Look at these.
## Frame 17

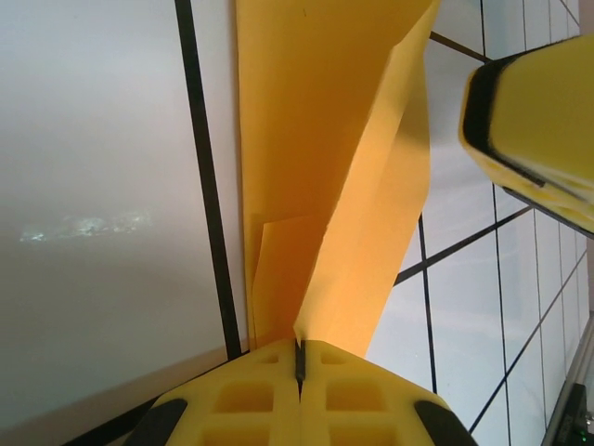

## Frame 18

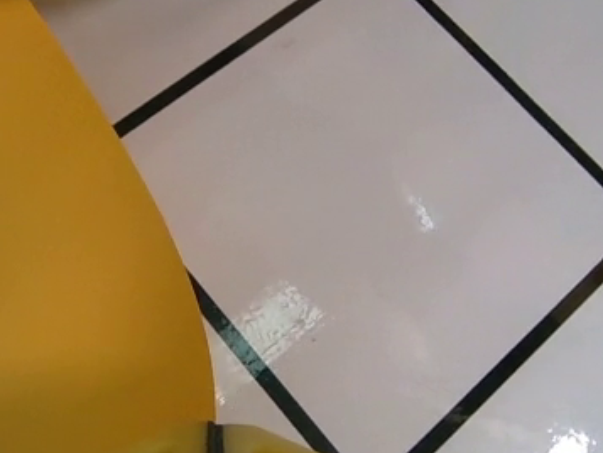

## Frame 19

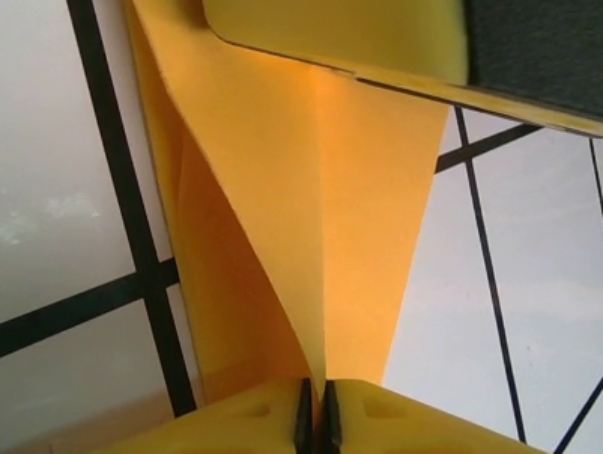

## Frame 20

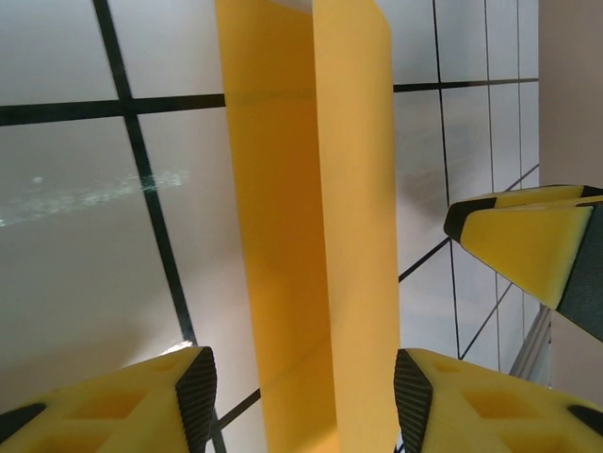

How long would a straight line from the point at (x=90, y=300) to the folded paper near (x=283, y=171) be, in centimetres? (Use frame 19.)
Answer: 3.7
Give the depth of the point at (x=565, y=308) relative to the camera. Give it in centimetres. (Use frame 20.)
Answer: 12.3
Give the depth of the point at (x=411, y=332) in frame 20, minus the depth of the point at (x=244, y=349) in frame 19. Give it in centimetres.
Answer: 12.3
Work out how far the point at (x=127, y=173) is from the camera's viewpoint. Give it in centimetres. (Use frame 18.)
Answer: 14.0
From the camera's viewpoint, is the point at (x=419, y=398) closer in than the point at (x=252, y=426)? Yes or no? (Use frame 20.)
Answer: Yes.
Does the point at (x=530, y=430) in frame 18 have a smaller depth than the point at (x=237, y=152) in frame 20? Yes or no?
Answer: No.
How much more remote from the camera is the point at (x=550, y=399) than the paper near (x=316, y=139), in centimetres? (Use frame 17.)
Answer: 23.3
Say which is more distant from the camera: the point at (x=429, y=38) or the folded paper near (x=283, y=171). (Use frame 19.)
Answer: folded paper near (x=283, y=171)
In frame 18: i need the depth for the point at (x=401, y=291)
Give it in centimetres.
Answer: 16.1
